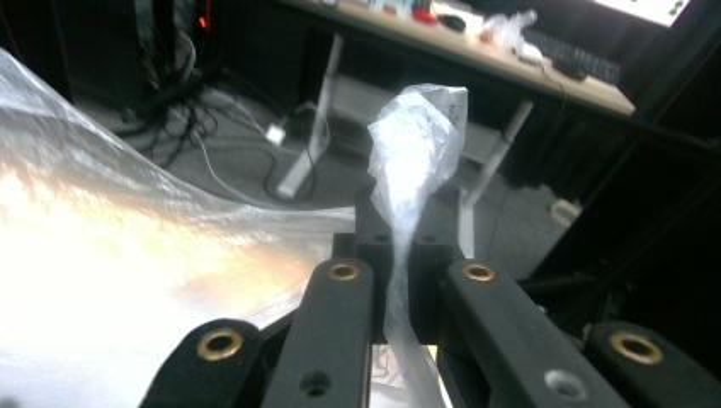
The spot at column 539, row 245 or the spot at column 116, row 73, which one's closer?
The spot at column 116, row 73
Give me the range from the camera to the spot at column 329, row 131. Report lengths in centimeters.
161 centimetres
Let me know how far beyond the spot at column 521, row 92 the spot at column 555, row 235 sits along the viewing direction. Report lengths in centimeters.
88 centimetres
I need to know which of the spot at column 718, row 233 and the spot at column 211, row 67 is farther from the camera.
The spot at column 211, row 67
Measure the spot at column 211, row 67 to the spot at column 539, row 245, straight line. Report lengths in centimeters.
180 centimetres
